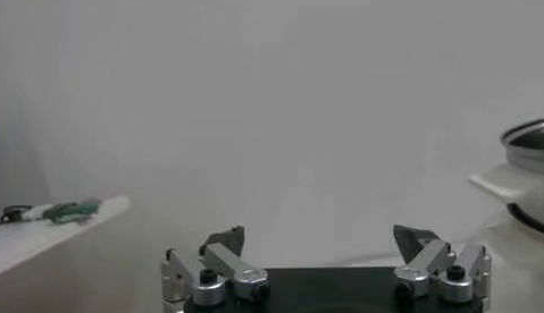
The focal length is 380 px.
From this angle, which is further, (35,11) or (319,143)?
(35,11)

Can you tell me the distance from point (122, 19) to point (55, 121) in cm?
24.4

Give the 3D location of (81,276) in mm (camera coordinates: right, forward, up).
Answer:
(-392, 804, -247)

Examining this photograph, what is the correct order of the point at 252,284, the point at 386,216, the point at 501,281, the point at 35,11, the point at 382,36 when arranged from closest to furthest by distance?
the point at 252,284, the point at 501,281, the point at 382,36, the point at 386,216, the point at 35,11

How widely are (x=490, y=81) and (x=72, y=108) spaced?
0.77m

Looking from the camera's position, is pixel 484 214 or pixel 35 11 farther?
pixel 35 11

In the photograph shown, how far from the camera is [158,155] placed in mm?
733

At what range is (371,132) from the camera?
0.66m

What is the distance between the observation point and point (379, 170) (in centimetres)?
66.5

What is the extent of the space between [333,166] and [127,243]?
1.444 feet

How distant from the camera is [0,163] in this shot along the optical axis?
79.7cm

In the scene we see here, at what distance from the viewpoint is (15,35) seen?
0.75 m

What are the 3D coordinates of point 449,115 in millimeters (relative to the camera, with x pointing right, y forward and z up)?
(309, 629, 72)

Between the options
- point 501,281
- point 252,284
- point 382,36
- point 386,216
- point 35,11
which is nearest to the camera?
point 252,284

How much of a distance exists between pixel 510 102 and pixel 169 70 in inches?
23.88

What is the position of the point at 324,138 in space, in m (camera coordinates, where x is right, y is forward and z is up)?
(0.095, 0.672, 0.032)

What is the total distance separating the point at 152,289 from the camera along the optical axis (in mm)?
782

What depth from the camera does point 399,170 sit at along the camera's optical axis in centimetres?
65.9

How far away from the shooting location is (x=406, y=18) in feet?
2.02

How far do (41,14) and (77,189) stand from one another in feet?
1.13

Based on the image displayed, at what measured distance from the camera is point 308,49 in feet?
2.14

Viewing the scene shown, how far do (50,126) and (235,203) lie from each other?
39.9cm
